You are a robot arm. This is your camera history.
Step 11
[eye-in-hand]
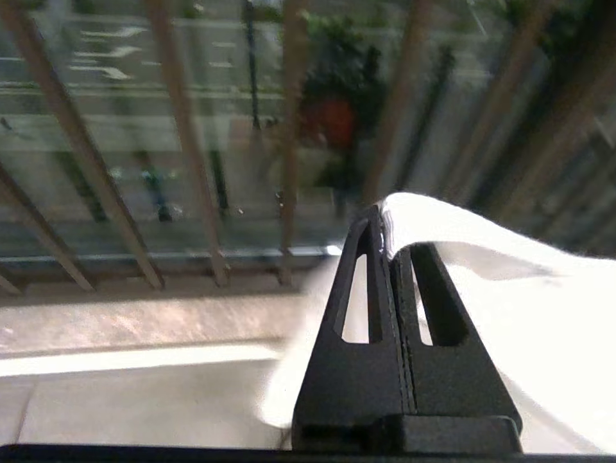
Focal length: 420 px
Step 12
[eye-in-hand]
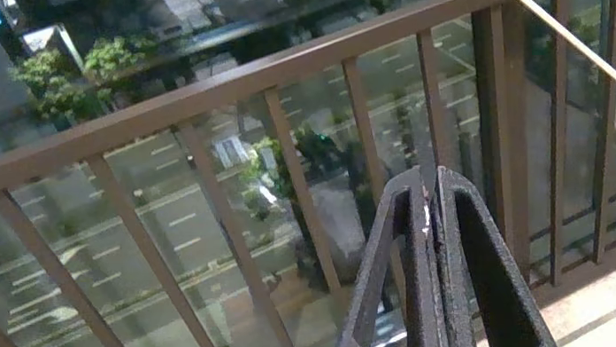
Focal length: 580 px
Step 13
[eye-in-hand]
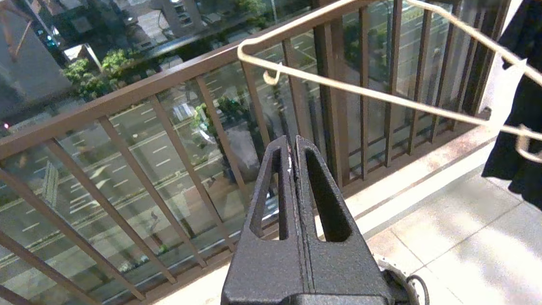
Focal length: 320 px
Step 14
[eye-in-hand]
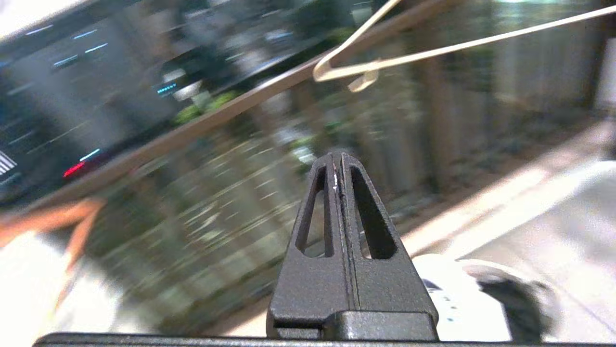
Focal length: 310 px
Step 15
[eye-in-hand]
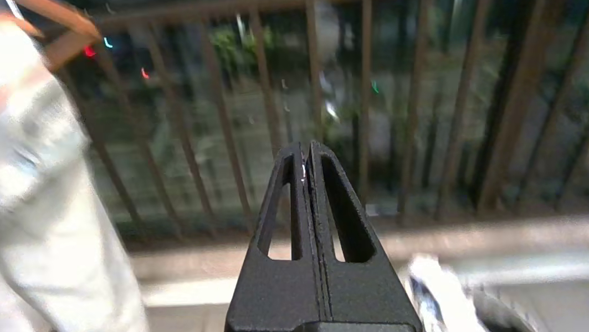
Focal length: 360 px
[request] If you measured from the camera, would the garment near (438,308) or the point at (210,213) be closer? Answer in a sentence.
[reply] Between the point at (210,213) and the garment near (438,308), the nearer to the camera turns out to be the garment near (438,308).
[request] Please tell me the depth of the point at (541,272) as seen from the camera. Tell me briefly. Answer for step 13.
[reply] The point at (541,272) sits 126.1 cm from the camera.
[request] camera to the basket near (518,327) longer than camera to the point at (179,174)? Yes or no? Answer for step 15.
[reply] no
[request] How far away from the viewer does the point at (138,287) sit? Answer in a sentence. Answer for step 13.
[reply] In camera coordinates, the point at (138,287) has a depth of 112.6 cm.
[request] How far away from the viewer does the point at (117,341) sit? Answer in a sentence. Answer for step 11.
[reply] The estimated depth of the point at (117,341) from the camera is 84.2 cm.
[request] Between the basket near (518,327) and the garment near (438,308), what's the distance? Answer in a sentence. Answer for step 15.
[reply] The basket near (518,327) and the garment near (438,308) are 20.5 cm apart.
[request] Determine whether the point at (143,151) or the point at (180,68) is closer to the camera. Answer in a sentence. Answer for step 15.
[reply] In the depth comparison of the point at (143,151) and the point at (180,68), the closer one is the point at (180,68).
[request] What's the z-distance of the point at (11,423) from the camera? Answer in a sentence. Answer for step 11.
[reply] The distance between the lens and the point at (11,423) is 97.4 cm.
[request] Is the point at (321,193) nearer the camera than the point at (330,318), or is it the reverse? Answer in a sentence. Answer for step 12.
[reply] From the camera's viewpoint, the closer of the point at (321,193) and the point at (330,318) is the point at (321,193).
